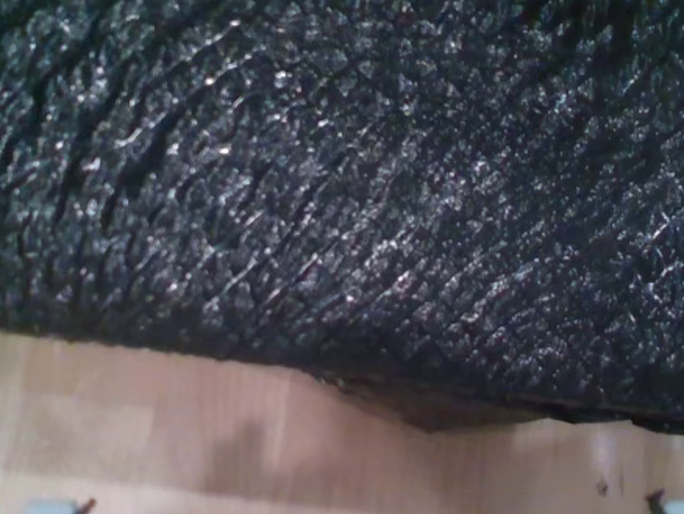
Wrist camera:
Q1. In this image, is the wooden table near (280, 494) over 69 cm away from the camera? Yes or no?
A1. no

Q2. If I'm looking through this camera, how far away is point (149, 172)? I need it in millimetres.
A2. roughly 232 mm

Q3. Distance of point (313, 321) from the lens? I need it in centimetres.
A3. roughly 22.8 cm

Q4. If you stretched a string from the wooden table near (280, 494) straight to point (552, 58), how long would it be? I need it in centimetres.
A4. roughly 16.0 cm

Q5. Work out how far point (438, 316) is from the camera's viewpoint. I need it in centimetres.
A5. roughly 23.0 cm

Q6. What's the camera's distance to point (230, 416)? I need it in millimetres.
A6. roughly 315 mm

